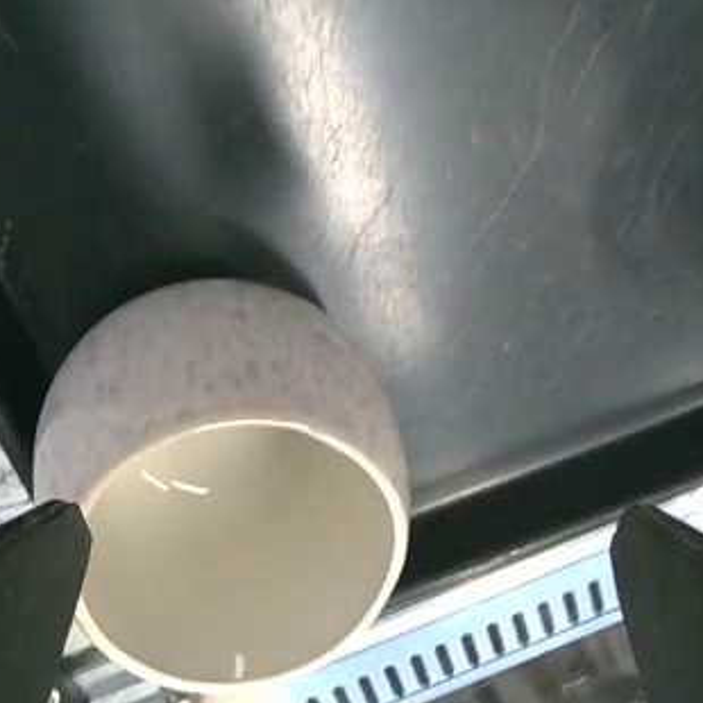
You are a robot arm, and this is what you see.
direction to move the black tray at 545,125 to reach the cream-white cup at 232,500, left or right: left
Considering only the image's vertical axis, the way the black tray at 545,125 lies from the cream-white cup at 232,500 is up.
